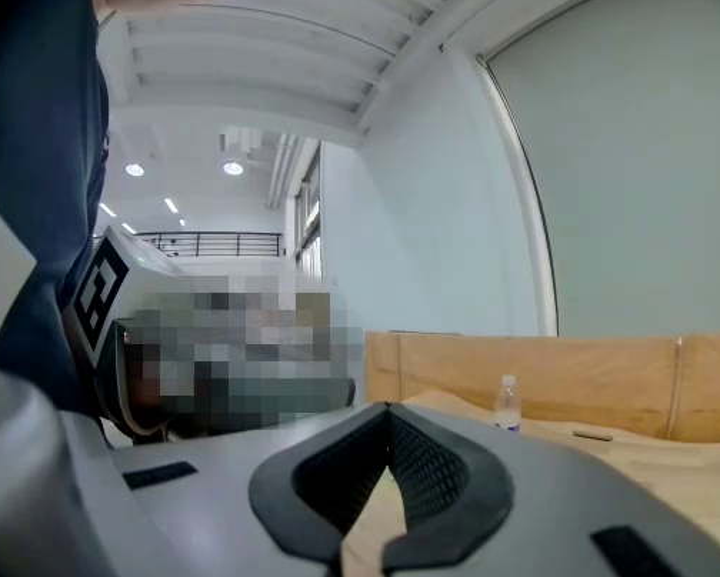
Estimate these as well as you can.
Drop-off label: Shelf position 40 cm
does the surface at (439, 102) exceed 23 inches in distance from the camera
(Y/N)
Y.
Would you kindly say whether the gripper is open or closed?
It looks partly open.
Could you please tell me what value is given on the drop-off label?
The drop-off label gives a shelf position of 40 cm.
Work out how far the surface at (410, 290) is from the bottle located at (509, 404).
37.5 inches.
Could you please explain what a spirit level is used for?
A spirit level is used to check whether a surface is perfectly horizontal or vertical.
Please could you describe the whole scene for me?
The view looks past a grey gripper with black textured fingers into a bright indoor space with pale walls and ceiling lights. On the right is a tan surface with a raised edge and a few small items on it, while someone in dark clothing seems to be standing on the left. Part of the middle of the picture is pixelated, and a dark railing can be seen in the background.
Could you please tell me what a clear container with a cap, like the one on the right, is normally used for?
It is normally used for holding water or another drink.
